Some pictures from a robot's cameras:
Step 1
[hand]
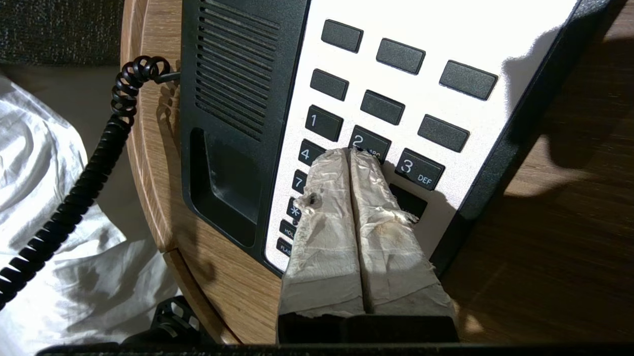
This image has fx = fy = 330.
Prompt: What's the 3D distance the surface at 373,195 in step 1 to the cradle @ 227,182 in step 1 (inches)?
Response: 4.6 in

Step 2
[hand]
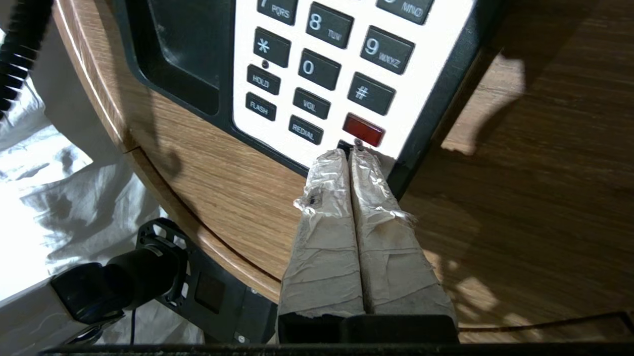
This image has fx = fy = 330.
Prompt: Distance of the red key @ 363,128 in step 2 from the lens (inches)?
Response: 4.5 in

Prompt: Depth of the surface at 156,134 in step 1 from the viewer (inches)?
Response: 9.8 in

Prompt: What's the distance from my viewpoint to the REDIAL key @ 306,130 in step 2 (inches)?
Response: 5.0 in

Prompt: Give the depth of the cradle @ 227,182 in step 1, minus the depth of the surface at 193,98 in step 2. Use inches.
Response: 1.3 in

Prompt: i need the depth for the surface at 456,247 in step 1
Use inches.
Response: 4.4 in

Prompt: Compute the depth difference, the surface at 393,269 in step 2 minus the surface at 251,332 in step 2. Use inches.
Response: -15.9 in

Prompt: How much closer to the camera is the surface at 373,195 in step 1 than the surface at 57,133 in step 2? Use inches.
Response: 14.7 in

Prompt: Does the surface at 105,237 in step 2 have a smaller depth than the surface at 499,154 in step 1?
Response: No

